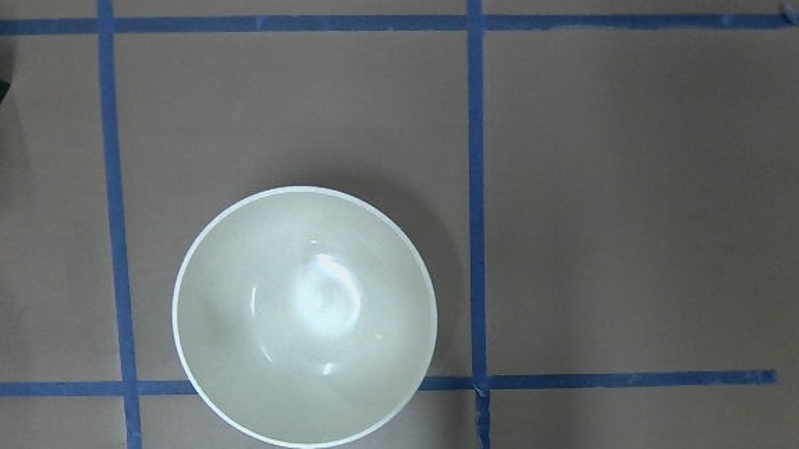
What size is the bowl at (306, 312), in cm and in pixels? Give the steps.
Real span ≈ 15.1 cm
Opposite edges: (173, 316), (436, 316)
Span in pixels = 436 - 173 = 263 px
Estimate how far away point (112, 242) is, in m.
0.43
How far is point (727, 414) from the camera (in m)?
0.45
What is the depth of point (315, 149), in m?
0.43
